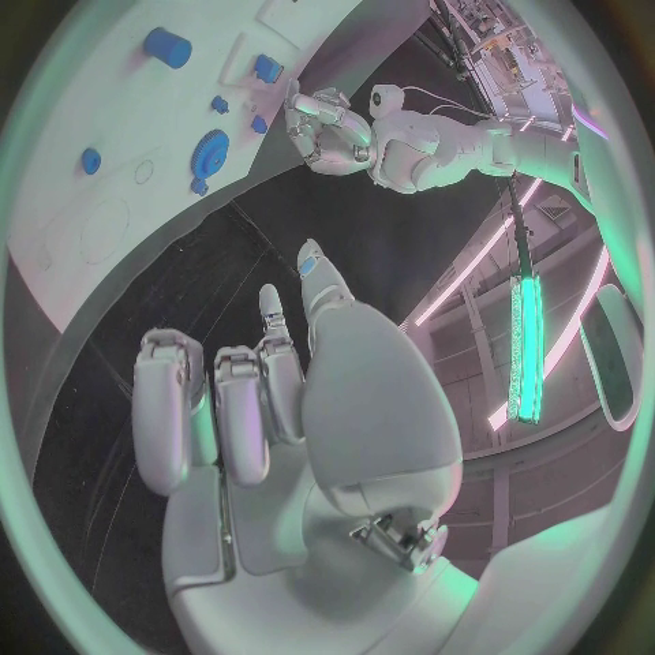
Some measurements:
Q1. farther from camera: the surface at (x=258, y=128) than the surface at (x=234, y=322)? Answer yes or no.
A1. No

Q2. Hey, which is nearer the camera, the surface at (x=378, y=250) or the surface at (x=194, y=171)? Answer in a sentence.
A2. I'd say the surface at (x=194, y=171).

Q3. Determine the distance from the surface at (x=194, y=171) to the surface at (x=228, y=146). Answer in a sentence.
A3. I'd say 2.2 inches.

Q4. Is the surface at (x=437, y=351) set back farther from the camera than the surface at (x=274, y=161)? Answer yes or no.
A4. Yes

Q5. Please report the distance between the lens and the surface at (x=228, y=146). Answer in a sentence.
A5. The surface at (x=228, y=146) sits about 7.6 inches away.

Q6. What's the as-the-crow-flies distance from the surface at (x=378, y=250) to the surface at (x=234, y=322)? Tell me briefly.
A6. Looks like 33.6 inches.

Q7. How far apart, point to point, are the surface at (x=437, y=351) and the surface at (x=274, y=161)? Answer in a sentence.
A7. It comes to 118.1 inches.

